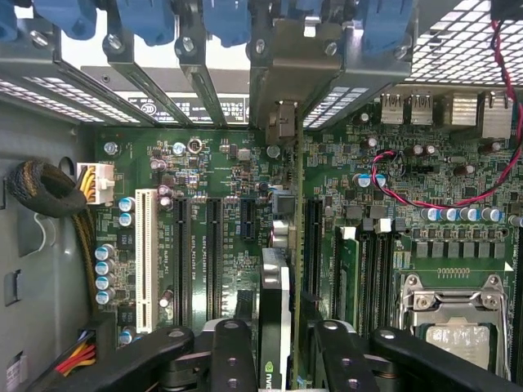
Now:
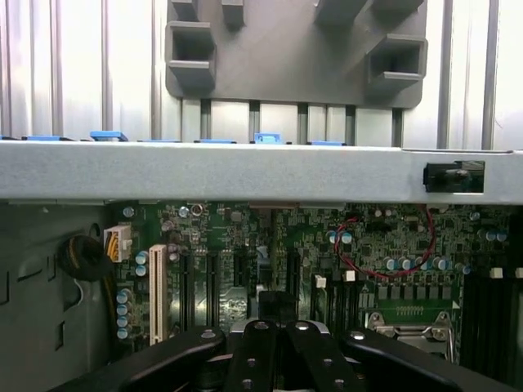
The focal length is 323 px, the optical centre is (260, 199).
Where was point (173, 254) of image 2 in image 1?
[165, 198]
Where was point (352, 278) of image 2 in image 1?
[387, 228]
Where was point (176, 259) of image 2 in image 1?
[170, 206]
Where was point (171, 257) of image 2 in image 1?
[162, 202]
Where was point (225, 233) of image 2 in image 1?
[230, 176]
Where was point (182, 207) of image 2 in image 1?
[177, 143]
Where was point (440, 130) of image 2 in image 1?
hidden
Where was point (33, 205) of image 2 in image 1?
out of view
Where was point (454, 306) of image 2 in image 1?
[507, 268]
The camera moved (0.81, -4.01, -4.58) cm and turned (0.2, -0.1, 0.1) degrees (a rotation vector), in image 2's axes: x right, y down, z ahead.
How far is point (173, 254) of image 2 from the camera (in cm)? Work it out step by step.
In image 1: (165, 198)
Lens distortion: small
With the camera's turn undone = (165, 198) rotated by (-0.2, 0.1, -0.1) degrees = (166, 199)
Parallax in y = 199 − 254 = -55 px
Pixels from centre = 199 − 199 = 0 px
Depth = (focal length × move down − pixels from centre × move ahead) / parallax = (323 × (-4.01) − 0 × (-4.58)) / (-55) = (-1295.23 − 0) / (-55) = -1295.23 / (-55) = 23.5 cm
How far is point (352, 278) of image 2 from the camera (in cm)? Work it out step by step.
In image 1: (387, 228)
Lens distortion: small
With the camera's turn undone = (387, 228) rotated by (-0.2, 0.1, -0.1) degrees = (388, 229)
Parallax in y = 229 − 278 = -49 px
Pixels from centre = 229 − 199 = 30 px
Depth = (focal length × move down − pixels from centre × move ahead) / parallax = (323 × (-4.01) − 30 × (-4.58)) / (-49) = (-1295.23 − (-137.4)) / (-49) = -1157.83 / (-49) = 23.6 cm
